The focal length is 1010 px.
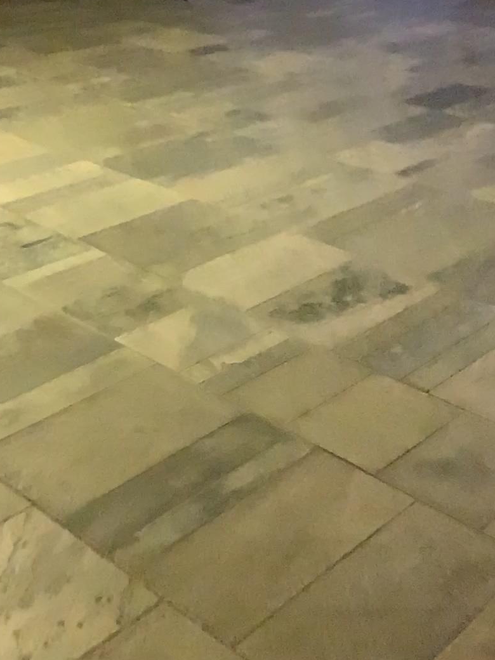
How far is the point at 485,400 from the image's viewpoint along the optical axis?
2031 millimetres

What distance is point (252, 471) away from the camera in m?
1.80

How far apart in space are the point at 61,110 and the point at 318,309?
1.90 metres

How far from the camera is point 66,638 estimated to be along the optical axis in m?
1.42

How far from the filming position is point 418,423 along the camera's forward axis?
76.6 inches

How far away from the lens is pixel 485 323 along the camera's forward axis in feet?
7.63

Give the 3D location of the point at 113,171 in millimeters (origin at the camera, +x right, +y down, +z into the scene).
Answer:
(-428, -507, 3206)

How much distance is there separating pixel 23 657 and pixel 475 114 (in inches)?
122

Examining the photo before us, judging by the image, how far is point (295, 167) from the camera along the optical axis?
3.31 metres

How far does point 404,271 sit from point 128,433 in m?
0.99

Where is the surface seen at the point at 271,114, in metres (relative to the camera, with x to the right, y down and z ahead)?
(0.09, -0.83, 3.87)

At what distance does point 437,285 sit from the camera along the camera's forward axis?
2.50 m

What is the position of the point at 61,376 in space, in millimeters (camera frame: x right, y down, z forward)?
(-374, 93, 2047)

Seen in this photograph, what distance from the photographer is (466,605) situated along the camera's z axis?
1.52m

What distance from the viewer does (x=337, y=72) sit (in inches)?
179
